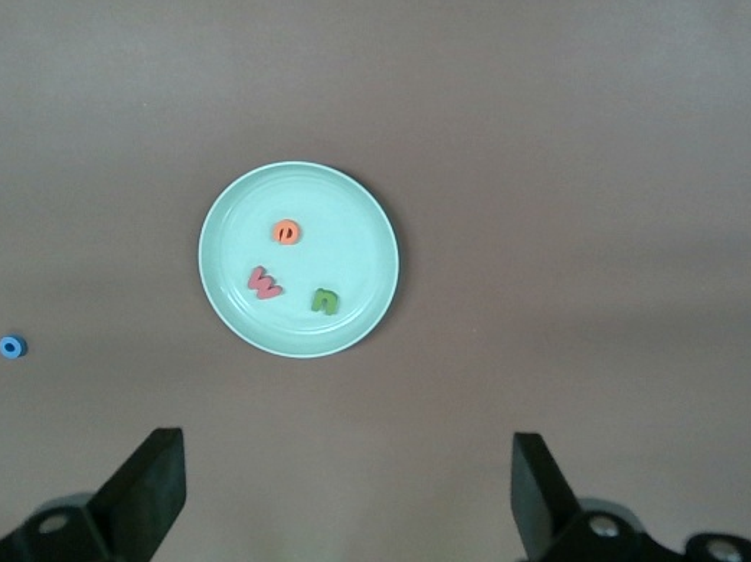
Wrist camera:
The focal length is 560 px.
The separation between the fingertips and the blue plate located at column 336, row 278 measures 16.0 inches.
